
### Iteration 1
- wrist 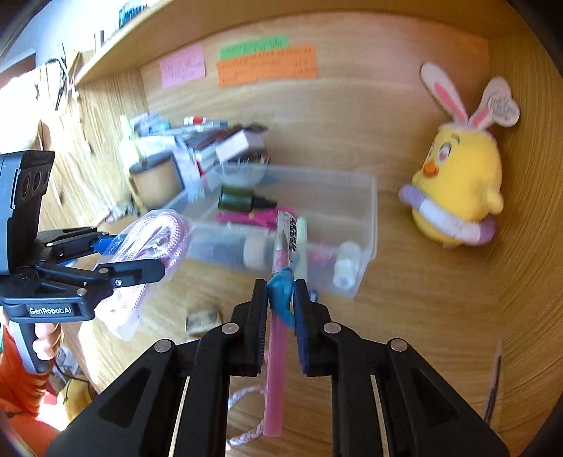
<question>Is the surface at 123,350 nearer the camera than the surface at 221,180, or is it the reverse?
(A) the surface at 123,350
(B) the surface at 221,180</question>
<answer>A</answer>
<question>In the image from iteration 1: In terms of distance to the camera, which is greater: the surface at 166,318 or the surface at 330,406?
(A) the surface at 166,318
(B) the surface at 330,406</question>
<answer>A</answer>

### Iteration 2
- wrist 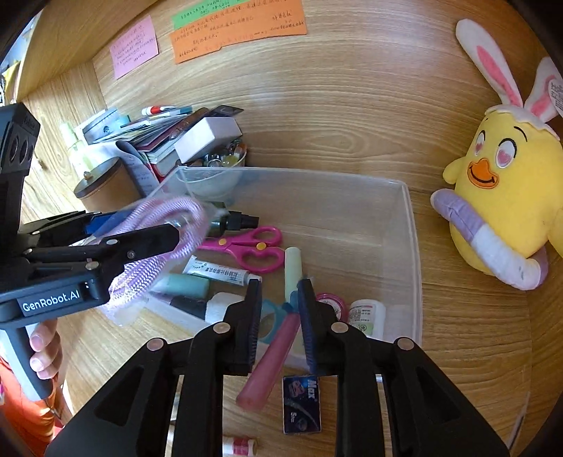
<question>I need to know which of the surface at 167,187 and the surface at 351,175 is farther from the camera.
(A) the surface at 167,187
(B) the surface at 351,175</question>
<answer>A</answer>
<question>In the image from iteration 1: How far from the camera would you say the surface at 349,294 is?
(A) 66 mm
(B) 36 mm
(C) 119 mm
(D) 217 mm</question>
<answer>D</answer>

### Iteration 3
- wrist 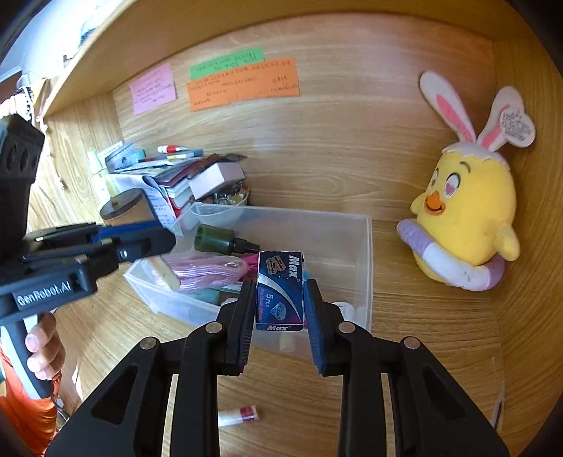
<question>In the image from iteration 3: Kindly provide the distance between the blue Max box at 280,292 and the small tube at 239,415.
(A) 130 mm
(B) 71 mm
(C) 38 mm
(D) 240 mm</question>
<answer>A</answer>
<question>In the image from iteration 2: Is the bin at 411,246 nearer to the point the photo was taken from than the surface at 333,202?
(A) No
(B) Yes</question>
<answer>B</answer>

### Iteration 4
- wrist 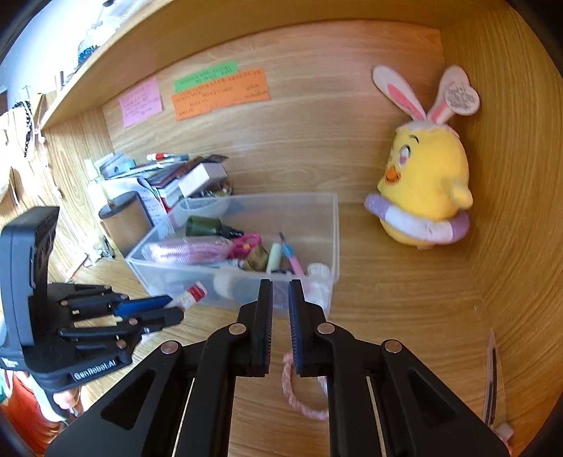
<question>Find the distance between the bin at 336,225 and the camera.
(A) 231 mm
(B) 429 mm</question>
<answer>A</answer>
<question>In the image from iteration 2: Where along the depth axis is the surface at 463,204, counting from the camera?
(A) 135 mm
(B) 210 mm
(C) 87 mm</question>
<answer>A</answer>
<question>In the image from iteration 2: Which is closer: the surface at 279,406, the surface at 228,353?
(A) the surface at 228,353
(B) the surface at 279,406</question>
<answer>A</answer>
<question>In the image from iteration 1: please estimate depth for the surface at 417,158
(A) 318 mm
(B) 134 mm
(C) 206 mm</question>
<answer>A</answer>
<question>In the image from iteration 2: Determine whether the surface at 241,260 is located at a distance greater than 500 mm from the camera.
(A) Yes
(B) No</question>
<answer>B</answer>
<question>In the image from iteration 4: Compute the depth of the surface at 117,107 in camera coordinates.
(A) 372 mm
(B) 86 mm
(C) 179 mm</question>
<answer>A</answer>
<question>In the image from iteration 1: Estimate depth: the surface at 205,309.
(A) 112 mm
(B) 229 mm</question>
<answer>B</answer>
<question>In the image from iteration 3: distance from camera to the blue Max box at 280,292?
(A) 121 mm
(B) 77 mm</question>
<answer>A</answer>
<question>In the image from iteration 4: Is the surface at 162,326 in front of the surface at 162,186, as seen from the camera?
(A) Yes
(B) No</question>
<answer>A</answer>
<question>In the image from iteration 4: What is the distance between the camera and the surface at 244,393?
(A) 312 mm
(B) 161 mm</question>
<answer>B</answer>
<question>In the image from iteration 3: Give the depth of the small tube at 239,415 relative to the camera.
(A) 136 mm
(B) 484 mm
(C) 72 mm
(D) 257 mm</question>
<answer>A</answer>
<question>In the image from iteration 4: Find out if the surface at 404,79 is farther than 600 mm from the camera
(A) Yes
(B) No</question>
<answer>B</answer>
